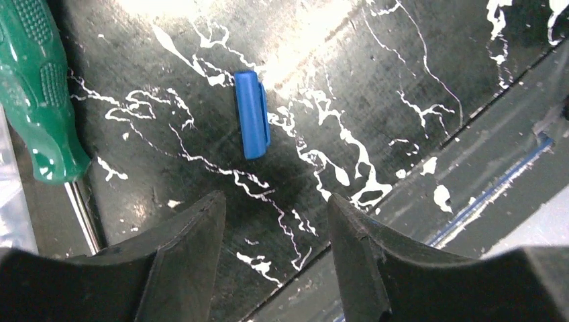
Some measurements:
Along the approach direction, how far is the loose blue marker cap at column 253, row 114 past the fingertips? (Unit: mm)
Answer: 27
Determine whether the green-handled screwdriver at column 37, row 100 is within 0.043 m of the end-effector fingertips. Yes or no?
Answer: no
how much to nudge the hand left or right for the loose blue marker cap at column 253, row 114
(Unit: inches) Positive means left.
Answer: 0.4
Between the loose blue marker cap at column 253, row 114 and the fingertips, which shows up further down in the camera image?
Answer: the fingertips
